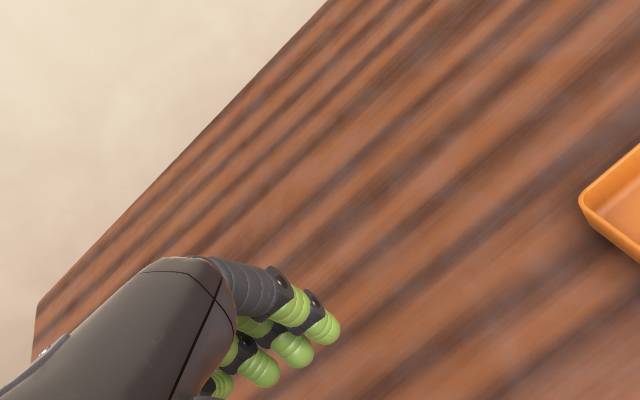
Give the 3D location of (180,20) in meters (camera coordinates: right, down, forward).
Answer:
(-0.308, -0.396, 1.048)

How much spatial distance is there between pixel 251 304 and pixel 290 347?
0.185 feet

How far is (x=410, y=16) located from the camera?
0.55 meters

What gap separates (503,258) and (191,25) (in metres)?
0.94

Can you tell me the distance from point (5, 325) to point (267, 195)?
1197 millimetres

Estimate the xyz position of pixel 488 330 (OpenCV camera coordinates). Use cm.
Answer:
(11.3, 8.8, 31.9)

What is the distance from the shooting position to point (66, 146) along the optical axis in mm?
1115

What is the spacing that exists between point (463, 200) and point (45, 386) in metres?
0.34

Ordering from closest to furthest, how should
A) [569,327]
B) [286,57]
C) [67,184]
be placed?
1. [569,327]
2. [286,57]
3. [67,184]

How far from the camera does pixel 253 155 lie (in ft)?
2.00

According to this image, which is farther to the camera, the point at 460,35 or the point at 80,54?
the point at 80,54

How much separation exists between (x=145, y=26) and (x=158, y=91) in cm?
15.0

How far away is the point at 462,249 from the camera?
0.36 metres

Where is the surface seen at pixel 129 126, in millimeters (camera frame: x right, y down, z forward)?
(-458, -177, 1142)

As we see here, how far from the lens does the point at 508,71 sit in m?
0.42

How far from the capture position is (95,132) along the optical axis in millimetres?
1121

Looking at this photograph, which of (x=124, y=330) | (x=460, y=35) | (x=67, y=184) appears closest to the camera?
(x=124, y=330)

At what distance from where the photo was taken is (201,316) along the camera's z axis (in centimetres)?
11.5

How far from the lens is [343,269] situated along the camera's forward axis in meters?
0.42

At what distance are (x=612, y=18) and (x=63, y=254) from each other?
131.9 centimetres

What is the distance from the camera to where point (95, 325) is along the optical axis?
0.10 metres

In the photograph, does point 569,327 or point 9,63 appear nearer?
point 569,327

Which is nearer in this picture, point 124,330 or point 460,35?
point 124,330
